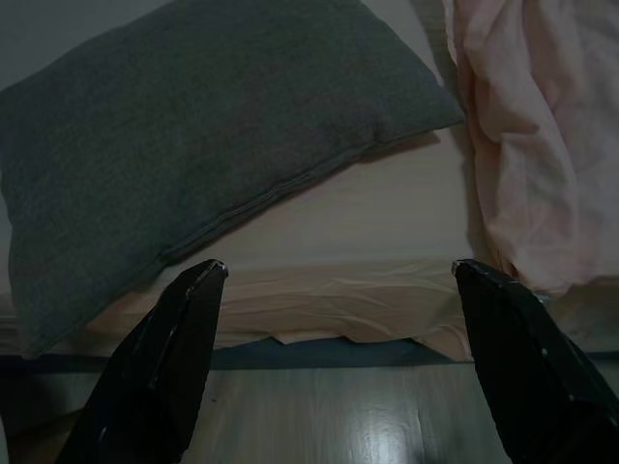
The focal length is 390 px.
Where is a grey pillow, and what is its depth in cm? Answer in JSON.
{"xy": [193, 146], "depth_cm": 31.0}
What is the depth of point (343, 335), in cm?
56.3
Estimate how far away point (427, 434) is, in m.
0.70
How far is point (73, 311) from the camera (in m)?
0.30
